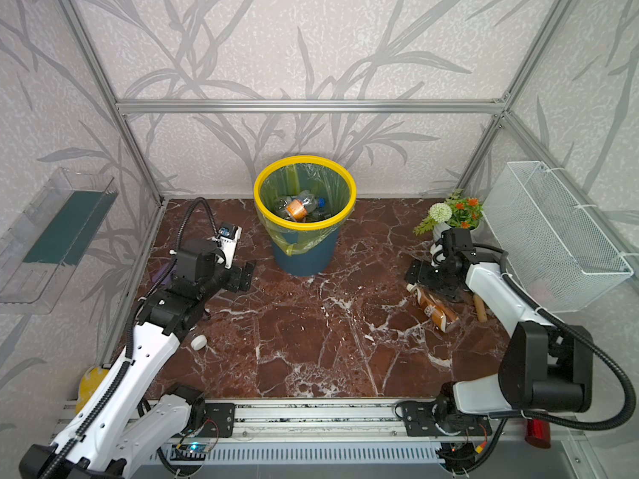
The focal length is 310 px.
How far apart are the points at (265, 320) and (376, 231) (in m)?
0.515
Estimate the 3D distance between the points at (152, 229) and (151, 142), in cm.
32.8
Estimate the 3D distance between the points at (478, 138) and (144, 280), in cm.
122.5
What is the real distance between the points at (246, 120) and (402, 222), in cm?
66.7
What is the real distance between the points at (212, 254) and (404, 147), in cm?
84.6
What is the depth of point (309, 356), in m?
0.853
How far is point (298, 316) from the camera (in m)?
0.929
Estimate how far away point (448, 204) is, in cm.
101.9
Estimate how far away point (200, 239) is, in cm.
58.6
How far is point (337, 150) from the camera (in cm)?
113.3
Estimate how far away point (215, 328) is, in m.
0.905
